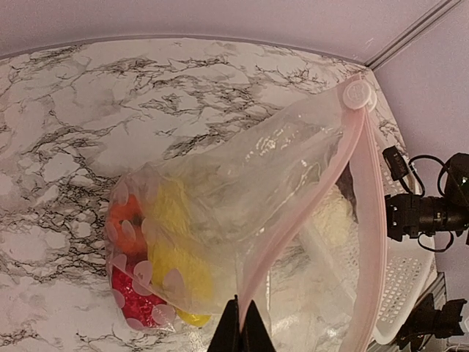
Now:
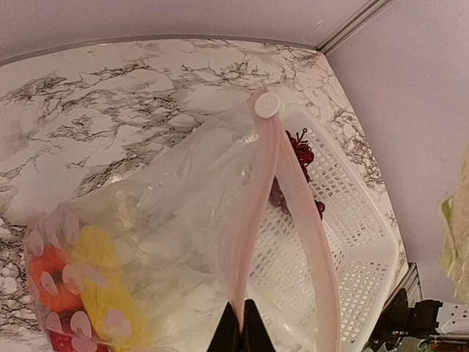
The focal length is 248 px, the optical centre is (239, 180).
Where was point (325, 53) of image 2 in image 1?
[373, 69]
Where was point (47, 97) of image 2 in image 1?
[139, 74]
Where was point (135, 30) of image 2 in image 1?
[215, 31]
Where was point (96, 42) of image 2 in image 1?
[181, 35]
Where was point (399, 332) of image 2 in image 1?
[424, 335]
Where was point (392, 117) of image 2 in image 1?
[430, 131]
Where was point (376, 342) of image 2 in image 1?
[403, 338]
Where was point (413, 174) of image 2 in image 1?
hidden
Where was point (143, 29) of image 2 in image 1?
[222, 31]
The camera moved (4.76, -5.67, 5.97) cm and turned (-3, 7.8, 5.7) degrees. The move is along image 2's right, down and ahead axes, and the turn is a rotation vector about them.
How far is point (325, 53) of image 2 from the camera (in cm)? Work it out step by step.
Same point in image 1: (373, 69)
Lens distortion: too large to triangulate
Depth ≈ 66.8 cm
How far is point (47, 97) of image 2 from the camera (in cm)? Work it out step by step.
Same point in image 1: (139, 74)
Lens distortion: too large to triangulate
Depth ≈ 28.0 cm
